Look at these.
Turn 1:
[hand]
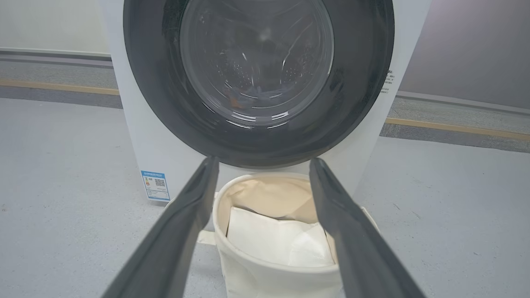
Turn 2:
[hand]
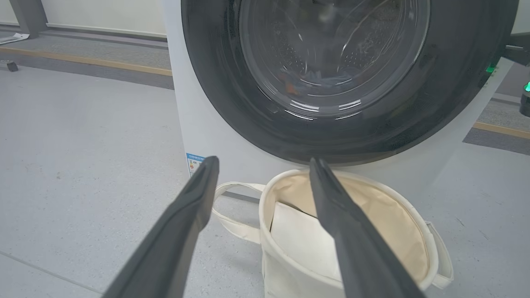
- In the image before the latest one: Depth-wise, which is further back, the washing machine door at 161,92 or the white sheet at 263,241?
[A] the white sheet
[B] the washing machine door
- [A] the white sheet
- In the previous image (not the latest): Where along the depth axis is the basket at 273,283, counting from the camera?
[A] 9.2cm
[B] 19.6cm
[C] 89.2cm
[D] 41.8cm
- [D] 41.8cm
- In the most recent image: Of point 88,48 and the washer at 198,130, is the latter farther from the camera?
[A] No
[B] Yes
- [A] No
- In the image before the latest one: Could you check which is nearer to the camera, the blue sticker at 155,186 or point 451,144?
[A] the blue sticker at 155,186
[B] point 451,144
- [A] the blue sticker at 155,186
